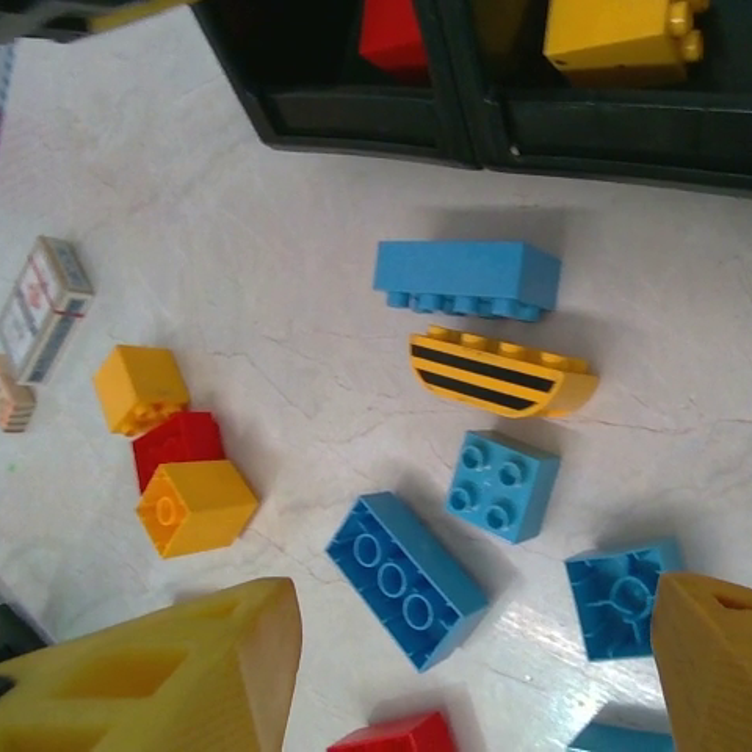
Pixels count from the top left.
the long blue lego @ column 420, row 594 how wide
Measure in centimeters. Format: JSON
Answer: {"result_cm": 3.7}
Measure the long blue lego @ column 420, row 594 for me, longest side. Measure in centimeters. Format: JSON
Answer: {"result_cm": 6.6}
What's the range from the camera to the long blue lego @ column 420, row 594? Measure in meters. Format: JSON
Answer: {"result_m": 0.229}
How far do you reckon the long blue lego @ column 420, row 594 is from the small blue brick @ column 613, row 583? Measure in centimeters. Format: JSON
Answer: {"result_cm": 7.2}
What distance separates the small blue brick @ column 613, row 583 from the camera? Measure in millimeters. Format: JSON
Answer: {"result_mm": 201}
